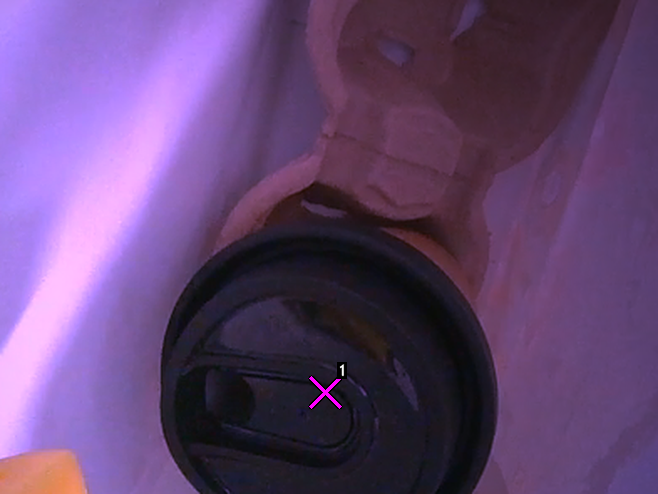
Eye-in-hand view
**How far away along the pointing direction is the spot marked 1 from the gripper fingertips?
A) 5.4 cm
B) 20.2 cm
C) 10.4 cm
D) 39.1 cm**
A

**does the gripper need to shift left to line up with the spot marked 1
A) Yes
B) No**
A

